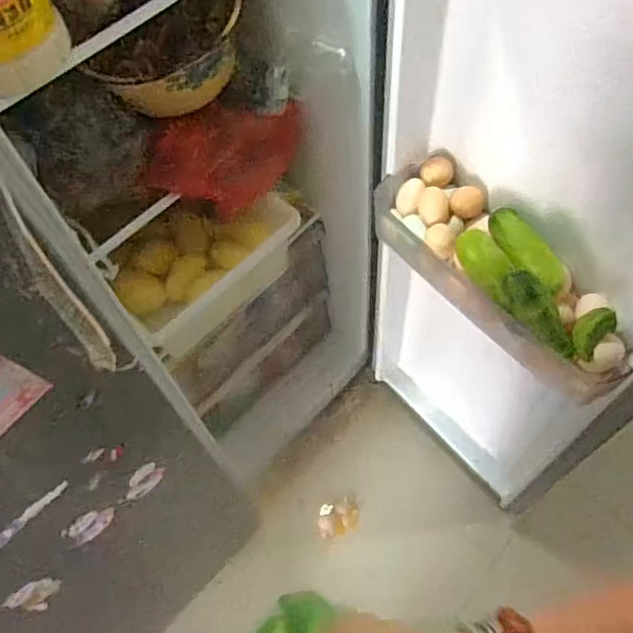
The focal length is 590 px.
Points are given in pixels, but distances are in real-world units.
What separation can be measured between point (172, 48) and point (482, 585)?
1.192m

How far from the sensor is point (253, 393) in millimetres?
1326

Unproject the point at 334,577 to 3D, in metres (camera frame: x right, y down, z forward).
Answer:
(0.040, 0.582, 1.314)

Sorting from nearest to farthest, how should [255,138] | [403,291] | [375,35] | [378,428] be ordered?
1. [375,35]
2. [255,138]
3. [403,291]
4. [378,428]

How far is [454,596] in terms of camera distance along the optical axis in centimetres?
128.0

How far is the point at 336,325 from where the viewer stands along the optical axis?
142.1 cm

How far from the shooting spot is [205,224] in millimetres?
1025

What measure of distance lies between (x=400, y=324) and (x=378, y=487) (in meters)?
0.390

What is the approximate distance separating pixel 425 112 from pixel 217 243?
426 mm

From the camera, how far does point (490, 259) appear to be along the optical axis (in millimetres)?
686

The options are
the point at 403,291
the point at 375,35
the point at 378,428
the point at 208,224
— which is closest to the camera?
the point at 375,35

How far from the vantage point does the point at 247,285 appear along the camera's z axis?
101.1 centimetres

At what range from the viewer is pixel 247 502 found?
4.386ft

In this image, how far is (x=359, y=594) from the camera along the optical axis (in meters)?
1.304

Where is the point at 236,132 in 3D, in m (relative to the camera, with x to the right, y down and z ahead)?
(-0.122, -0.280, 0.899)

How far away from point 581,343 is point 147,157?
62.1 centimetres

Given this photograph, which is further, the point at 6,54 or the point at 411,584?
the point at 411,584

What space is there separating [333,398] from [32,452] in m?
0.691

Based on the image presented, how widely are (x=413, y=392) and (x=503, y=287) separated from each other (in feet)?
2.311

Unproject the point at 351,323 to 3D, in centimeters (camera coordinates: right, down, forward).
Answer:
(8.4, 1.6, 144.0)

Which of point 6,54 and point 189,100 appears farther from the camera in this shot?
point 189,100

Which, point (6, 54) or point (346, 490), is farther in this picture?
point (346, 490)

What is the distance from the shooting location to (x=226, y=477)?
52.13 inches
